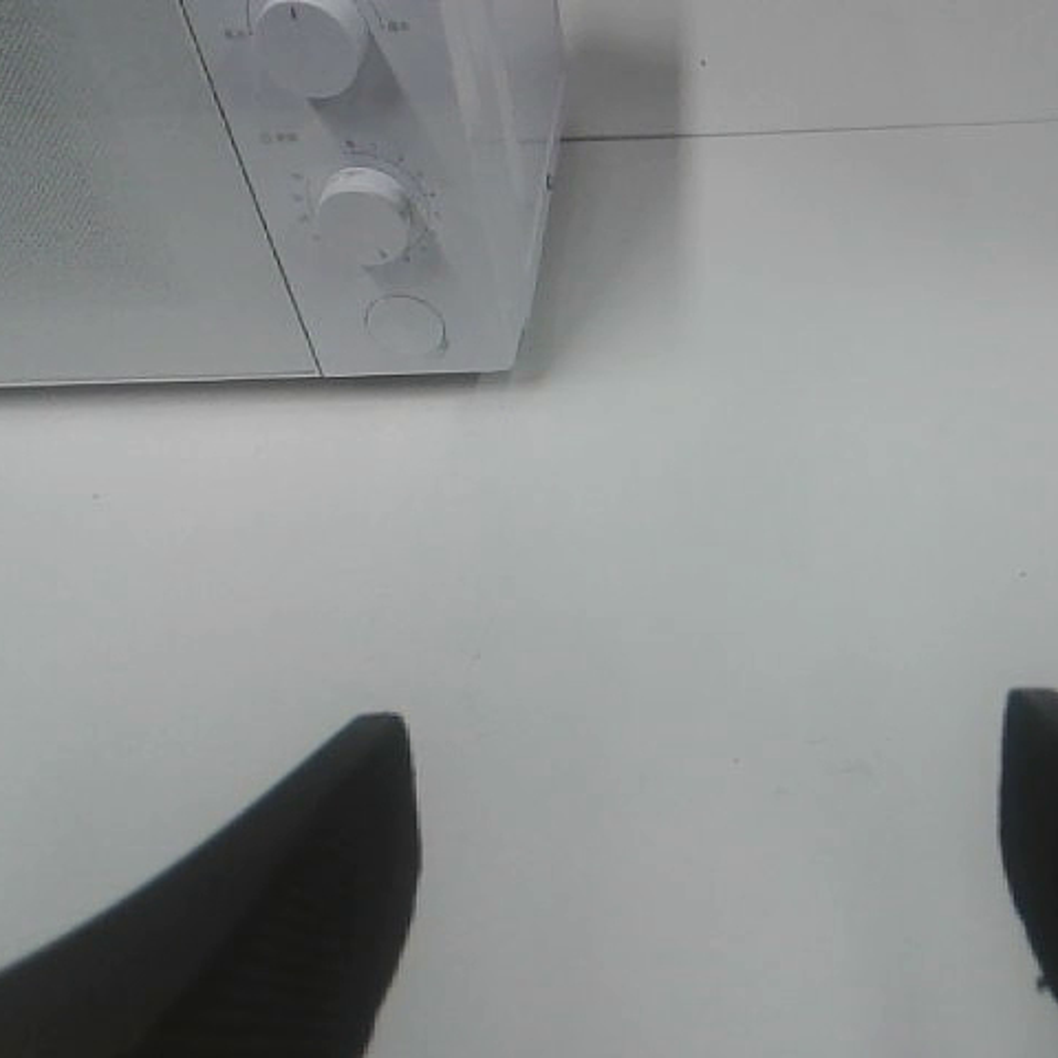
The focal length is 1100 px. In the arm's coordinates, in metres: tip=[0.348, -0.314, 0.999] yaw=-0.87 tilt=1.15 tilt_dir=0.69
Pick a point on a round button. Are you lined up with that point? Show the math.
Round button: at (406, 325)
Where the gripper would land if lowered vertically: below the image
Error right in the image ≈ -0.115 m
Error up in the image ≈ 0.339 m
Image right, in the arm's axes = (cos(yaw), sin(yaw)) = (cos(-0.87), sin(-0.87)) = (0.645, -0.764)
Image up, in the arm's axes = (-sin(yaw), cos(yaw)) = (0.764, 0.645)
Move = error right · image right + error up · image up = -0.115 · (0.645, -0.764) + 0.339 · (0.764, 0.645) = (0.185, 0.307) m
Target = tip + move = (0.348, -0.314) + (0.185, 0.307) = (0.533, -0.007) m
Length of the move = √(0.185² + 0.307²) = 0.358 m
Lined up (within 0.02 m)? 0.358 ≥ 0.02, so no
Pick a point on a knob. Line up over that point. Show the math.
Knob: at (311, 42)
Where the gripper would land if lowered vertically: below the image
Error right in the image ≈ -0.124 m
Error up in the image ≈ 0.319 m
Image right, in the arm's axes = (cos(yaw), sin(yaw)) = (cos(-0.87), sin(-0.87)) = (0.645, -0.764)
Image up, in the arm's axes = (-sin(yaw), cos(yaw)) = (0.764, 0.645)
Move = error right · image right + error up · image up = -0.124 · (0.645, -0.764) + 0.319 · (0.764, 0.645) = (0.164, 0.300) m
Target = tip + move = (0.348, -0.314) + (0.164, 0.300) = (0.512, -0.014) m
Length of the move = √(0.164² + 0.300²) = 0.342 m
Lined up before the move (within 0.02 m)? 0.342 ≥ 0.02, so no
